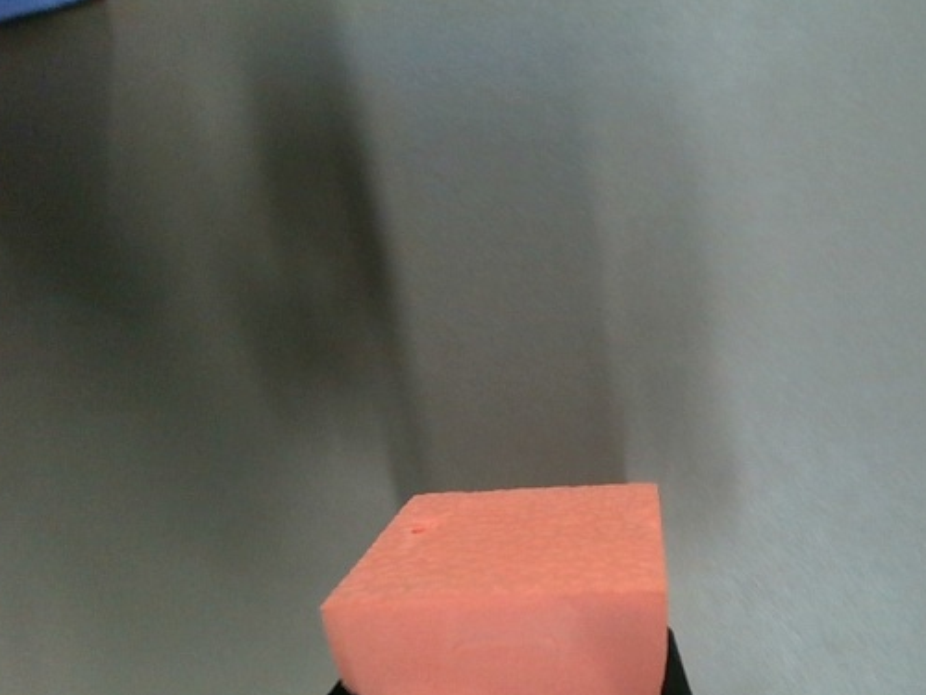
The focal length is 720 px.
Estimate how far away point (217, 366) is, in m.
0.22
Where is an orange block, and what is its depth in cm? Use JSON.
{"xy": [497, 629], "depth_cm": 11.4}
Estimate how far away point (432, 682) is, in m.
0.12
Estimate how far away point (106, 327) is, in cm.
22.7
